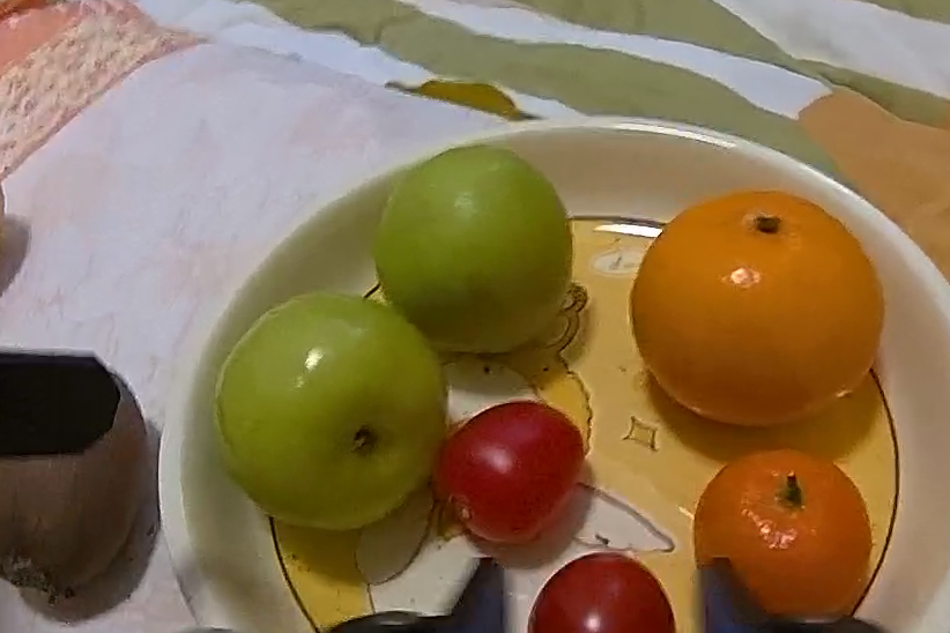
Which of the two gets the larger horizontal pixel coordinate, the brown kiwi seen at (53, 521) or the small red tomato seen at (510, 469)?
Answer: The small red tomato.
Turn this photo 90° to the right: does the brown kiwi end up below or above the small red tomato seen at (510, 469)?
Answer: Above.
